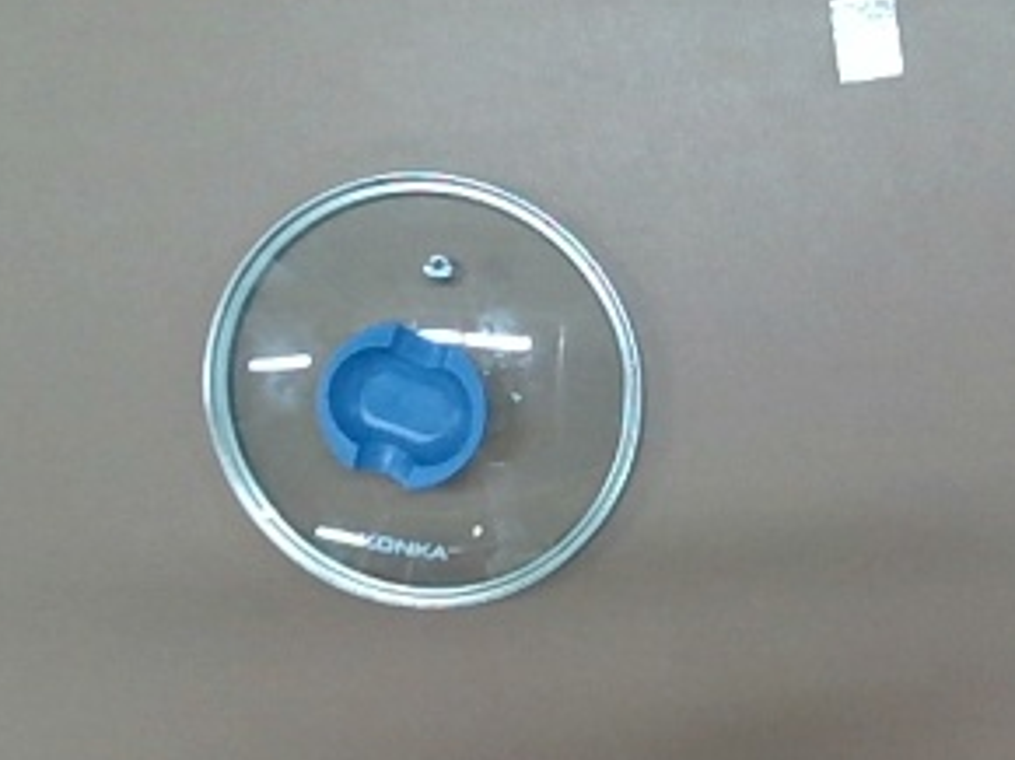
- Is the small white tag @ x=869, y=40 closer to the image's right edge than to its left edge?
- yes
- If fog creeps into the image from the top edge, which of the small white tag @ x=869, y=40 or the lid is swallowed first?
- the small white tag
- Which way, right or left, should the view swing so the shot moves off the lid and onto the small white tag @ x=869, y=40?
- right
